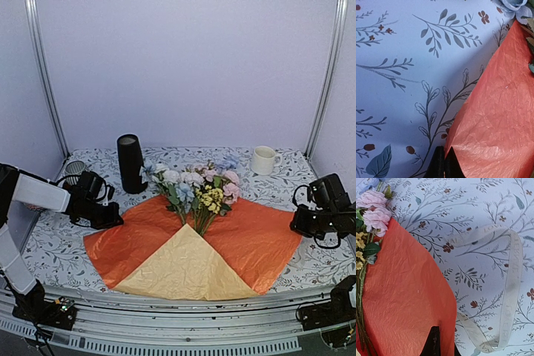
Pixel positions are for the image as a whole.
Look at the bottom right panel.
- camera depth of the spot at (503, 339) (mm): 168
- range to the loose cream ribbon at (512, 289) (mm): 175
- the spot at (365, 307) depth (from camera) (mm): 261
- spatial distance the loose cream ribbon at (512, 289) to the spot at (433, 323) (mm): 133
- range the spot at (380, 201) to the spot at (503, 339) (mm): 362
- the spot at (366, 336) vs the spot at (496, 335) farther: spot at (366, 336)
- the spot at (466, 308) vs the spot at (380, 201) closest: spot at (466, 308)
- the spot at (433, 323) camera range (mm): 186
